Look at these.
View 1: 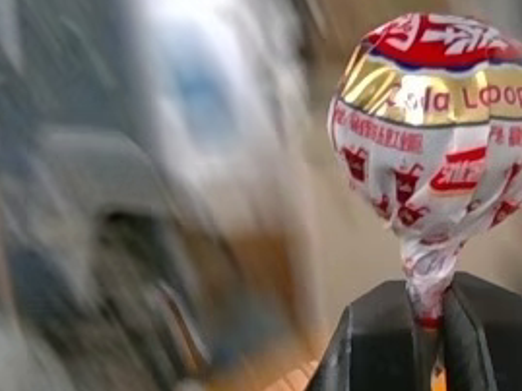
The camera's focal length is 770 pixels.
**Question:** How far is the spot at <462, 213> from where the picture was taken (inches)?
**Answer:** About 3.5 in.

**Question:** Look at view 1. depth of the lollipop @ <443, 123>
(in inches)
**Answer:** Its depth is about 3.4 in.

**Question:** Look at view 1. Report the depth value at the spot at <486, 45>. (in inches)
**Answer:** That's 3.6 in.

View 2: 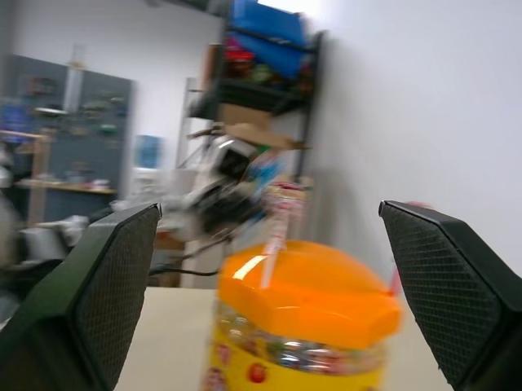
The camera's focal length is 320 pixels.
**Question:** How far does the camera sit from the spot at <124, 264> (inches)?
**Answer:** Close to 2.9 in.

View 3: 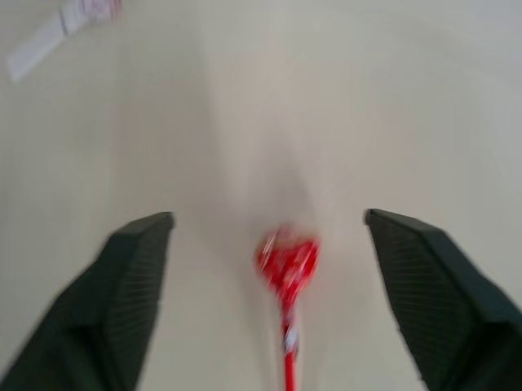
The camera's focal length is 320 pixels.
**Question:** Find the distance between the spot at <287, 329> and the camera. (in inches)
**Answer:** I'd estimate 4.7 in.

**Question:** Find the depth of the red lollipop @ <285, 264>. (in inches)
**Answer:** Roughly 4.9 in.

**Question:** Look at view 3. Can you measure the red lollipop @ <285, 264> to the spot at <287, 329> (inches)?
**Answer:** About 0.9 in apart.

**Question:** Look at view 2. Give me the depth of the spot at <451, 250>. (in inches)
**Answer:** 2.7 in from the camera.

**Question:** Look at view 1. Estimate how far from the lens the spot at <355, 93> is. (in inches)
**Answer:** 3.7 in or so.

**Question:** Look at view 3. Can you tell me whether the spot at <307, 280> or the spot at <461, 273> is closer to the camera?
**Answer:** Pretty sure it's the spot at <461, 273>.

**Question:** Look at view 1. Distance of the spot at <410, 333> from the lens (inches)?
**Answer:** 3.1 in from the camera.

